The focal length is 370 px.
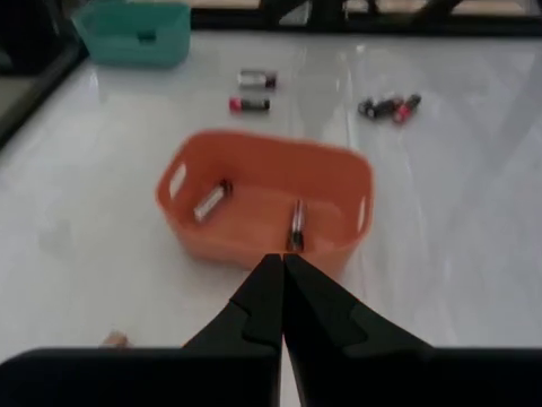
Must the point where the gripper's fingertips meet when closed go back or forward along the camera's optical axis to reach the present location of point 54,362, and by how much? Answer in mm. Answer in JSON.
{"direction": "back", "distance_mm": 76}

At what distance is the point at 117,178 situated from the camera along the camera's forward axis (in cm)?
35.2

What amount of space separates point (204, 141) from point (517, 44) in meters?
0.528

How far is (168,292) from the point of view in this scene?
0.882 feet

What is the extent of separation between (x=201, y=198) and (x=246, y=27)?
0.391m

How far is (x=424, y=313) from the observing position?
0.266 m

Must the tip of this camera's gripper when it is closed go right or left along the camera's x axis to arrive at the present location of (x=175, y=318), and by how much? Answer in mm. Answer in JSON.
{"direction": "left", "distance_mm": 70}

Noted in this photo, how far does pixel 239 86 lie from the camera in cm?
47.5

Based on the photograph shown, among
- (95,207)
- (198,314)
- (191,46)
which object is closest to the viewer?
(198,314)

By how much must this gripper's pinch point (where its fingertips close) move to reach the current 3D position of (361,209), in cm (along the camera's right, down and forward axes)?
(6.6, -1.5, 17.3)

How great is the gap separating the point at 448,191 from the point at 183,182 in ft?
0.801

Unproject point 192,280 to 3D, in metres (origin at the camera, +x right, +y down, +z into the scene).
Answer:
(-0.060, 0.059, 0.276)

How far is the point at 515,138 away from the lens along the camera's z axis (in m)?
0.412

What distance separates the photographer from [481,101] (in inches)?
18.20

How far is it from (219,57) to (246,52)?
0.041 metres

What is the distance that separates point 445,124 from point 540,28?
32.0 cm

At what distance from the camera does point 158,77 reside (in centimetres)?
48.7

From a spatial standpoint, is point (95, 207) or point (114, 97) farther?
point (114, 97)

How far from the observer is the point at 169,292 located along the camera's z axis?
269 millimetres

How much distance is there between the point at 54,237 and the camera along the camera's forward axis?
0.299 m

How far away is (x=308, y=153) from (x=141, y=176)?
0.167 metres

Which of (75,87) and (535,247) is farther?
(75,87)

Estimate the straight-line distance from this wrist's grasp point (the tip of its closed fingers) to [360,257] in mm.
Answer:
201

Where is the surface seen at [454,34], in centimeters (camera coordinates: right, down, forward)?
(28.1, -26.0, 58.2)

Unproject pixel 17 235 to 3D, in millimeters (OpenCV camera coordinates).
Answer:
(-219, 28, 298)

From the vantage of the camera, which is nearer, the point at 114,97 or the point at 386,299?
the point at 386,299

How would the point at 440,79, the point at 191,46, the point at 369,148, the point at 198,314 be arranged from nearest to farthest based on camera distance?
1. the point at 198,314
2. the point at 369,148
3. the point at 440,79
4. the point at 191,46
